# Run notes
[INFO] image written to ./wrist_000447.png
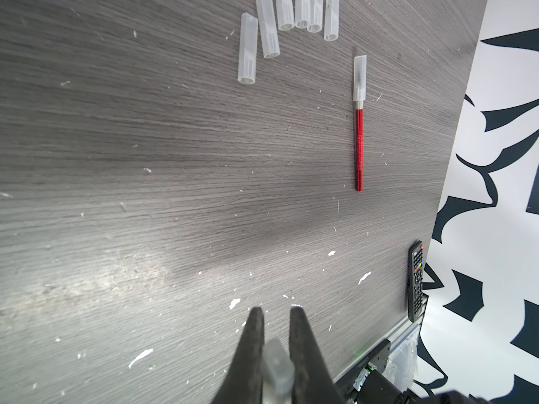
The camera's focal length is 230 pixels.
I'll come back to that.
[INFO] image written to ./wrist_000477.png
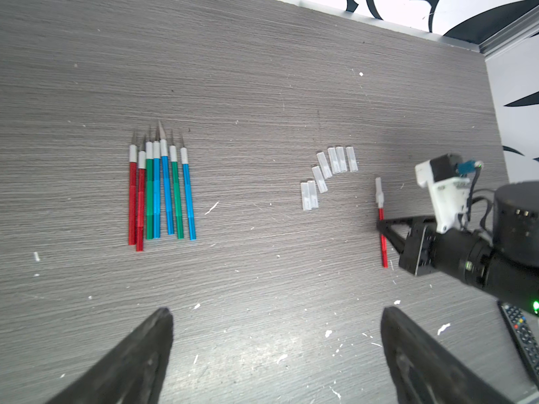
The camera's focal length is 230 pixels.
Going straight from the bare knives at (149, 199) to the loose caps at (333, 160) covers 27.4 cm.
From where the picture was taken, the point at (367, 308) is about 36.3 cm away.
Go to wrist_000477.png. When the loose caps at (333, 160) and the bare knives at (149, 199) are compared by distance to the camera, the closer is the bare knives.
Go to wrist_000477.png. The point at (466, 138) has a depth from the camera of 49.8 cm.
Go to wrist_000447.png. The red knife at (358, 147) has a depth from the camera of 26.2 cm.
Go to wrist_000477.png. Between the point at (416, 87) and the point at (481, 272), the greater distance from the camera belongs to the point at (416, 87).
